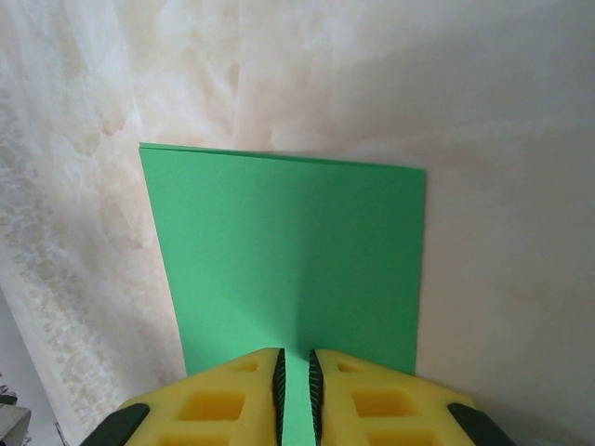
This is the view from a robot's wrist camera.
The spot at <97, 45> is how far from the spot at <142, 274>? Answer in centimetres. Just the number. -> 8.5
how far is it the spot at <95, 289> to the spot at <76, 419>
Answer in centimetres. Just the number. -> 31.9
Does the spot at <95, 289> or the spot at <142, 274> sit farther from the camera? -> spot at <95, 289>
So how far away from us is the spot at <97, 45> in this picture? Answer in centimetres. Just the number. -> 11.7
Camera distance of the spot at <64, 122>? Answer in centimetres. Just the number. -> 15.6
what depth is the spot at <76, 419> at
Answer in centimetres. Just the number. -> 41.8
